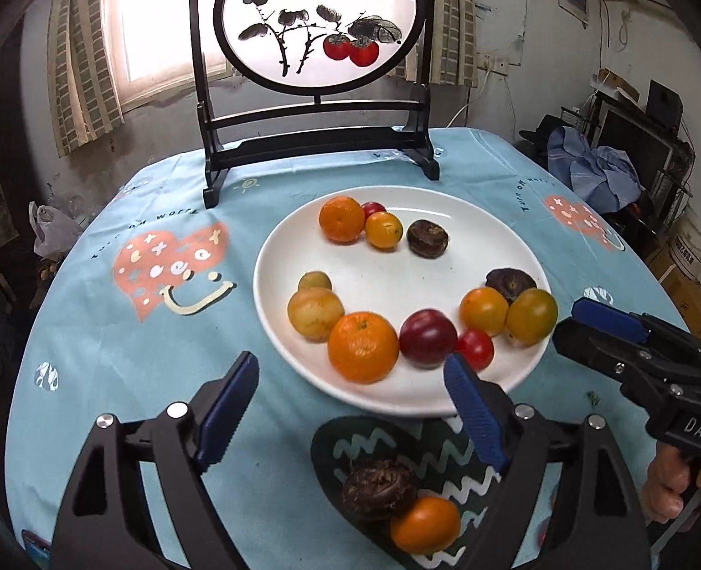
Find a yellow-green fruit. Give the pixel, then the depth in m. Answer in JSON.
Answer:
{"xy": [531, 317], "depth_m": 0.160}

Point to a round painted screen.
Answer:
(318, 35)

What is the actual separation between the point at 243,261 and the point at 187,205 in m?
0.181

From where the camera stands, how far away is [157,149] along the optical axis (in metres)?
0.800

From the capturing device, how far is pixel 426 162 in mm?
409

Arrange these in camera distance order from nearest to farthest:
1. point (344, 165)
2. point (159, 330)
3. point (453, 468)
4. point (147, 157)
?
point (453, 468) < point (159, 330) < point (344, 165) < point (147, 157)

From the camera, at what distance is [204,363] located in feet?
0.623

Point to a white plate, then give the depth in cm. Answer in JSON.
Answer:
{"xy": [464, 218], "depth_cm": 29.1}

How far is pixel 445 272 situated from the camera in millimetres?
255

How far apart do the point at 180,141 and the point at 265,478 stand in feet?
3.642

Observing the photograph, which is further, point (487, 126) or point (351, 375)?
point (487, 126)

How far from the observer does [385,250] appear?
0.276 m

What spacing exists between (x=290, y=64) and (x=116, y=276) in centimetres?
36.5

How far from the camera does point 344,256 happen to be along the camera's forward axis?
0.882ft

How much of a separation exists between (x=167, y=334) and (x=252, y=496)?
151 mm

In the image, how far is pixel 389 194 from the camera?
1.018ft

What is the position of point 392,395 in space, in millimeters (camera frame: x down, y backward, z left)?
(71, -169, -27)

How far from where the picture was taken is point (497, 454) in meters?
0.062

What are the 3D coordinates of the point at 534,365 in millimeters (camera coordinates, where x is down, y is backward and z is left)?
(55, -154, -124)

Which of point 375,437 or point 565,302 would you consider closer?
point 375,437

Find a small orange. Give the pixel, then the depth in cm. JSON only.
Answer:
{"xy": [384, 230], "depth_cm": 25.9}

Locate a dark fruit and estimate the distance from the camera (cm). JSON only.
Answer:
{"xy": [380, 487], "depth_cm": 11.7}
